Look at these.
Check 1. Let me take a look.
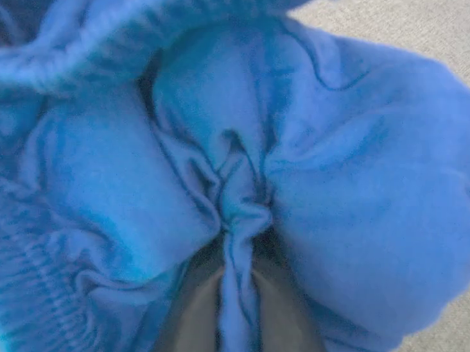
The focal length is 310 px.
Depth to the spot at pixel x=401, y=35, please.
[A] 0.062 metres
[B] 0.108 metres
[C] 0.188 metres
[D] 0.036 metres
C

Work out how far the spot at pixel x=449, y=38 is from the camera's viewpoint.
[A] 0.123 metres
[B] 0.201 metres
B

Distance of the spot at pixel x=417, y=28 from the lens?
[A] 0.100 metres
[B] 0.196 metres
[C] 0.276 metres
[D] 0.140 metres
B

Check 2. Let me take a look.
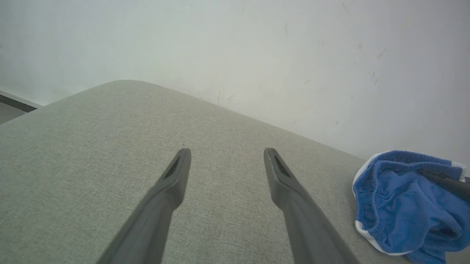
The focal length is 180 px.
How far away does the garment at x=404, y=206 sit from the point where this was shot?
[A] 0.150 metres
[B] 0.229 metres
B

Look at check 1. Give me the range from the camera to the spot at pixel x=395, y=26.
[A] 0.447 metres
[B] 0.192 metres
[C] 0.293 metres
B

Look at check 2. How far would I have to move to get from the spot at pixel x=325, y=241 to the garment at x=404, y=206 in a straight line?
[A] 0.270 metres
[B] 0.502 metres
A

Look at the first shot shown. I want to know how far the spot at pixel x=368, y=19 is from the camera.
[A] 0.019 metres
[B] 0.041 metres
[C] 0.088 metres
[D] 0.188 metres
D

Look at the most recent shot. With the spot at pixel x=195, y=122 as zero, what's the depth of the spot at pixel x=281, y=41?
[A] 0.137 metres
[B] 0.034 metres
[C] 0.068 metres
A

